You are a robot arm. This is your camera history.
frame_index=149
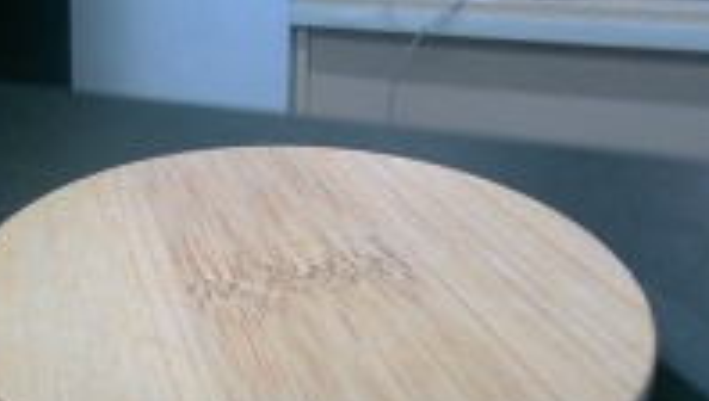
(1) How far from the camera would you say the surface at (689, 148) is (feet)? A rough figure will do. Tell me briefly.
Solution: It's about 5ft away.
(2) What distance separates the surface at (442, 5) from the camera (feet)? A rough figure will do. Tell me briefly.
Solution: Close to 5ft.
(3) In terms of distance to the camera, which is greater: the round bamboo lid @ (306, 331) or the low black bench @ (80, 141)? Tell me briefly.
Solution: The low black bench is deeper.
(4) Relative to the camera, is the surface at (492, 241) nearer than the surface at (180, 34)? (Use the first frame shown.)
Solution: Yes.
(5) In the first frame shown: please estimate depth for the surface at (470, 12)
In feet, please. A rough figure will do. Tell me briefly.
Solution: Its depth is about 5ft.
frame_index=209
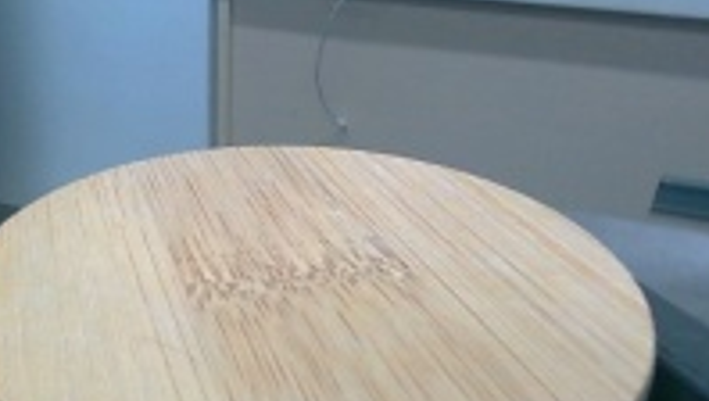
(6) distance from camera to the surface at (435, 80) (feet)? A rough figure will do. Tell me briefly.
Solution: The depth is 5ft.
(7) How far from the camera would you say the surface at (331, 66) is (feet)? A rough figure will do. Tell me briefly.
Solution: Approximately 5ft.
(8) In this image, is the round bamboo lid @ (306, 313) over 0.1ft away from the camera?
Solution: Yes.
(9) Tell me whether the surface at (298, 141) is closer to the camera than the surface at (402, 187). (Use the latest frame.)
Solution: No.
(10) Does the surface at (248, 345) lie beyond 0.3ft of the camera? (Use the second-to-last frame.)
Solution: No.
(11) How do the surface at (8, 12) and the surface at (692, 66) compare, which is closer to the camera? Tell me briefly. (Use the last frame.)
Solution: The surface at (692, 66), I think.
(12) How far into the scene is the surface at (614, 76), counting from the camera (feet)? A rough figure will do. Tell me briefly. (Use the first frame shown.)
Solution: I'd say 5ft.
